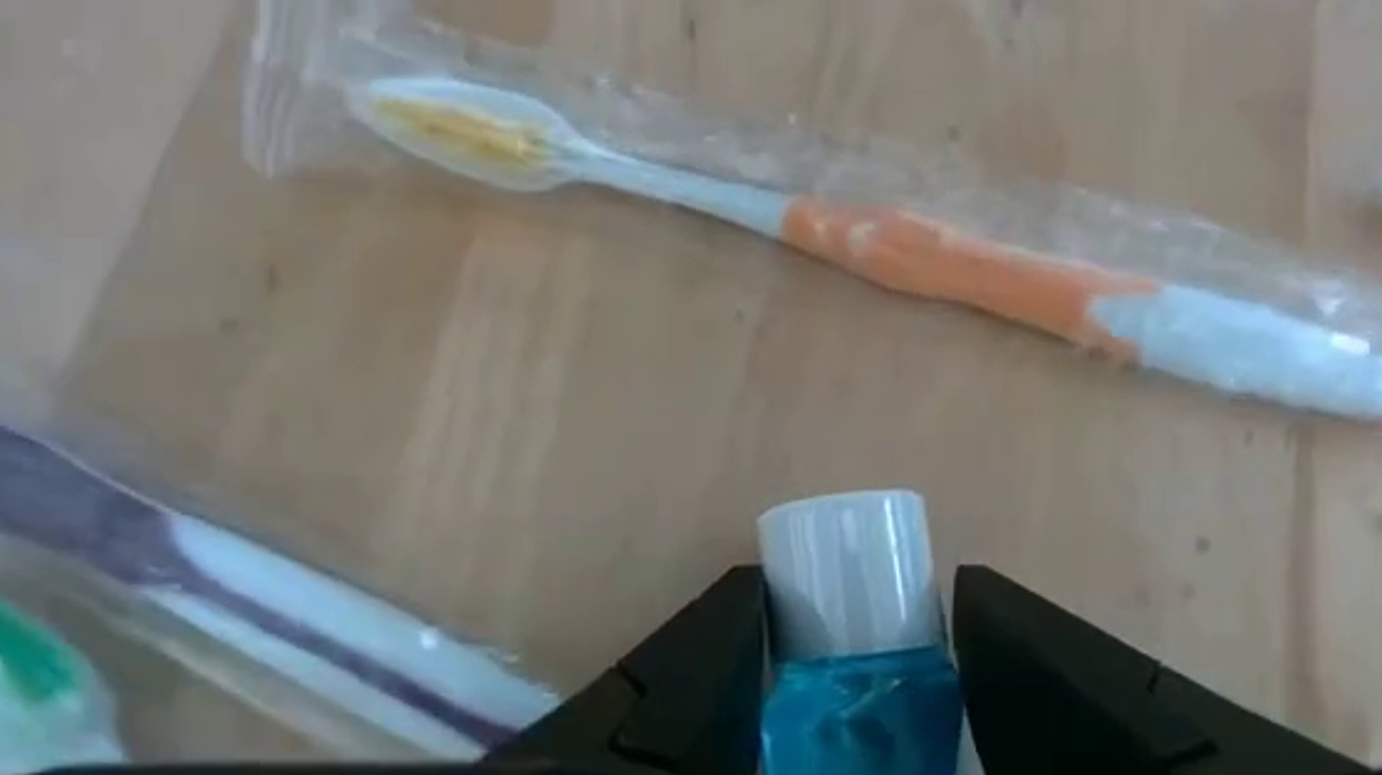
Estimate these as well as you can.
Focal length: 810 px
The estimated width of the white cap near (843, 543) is 20 mm.
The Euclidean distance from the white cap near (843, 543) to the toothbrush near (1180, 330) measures 73 mm.
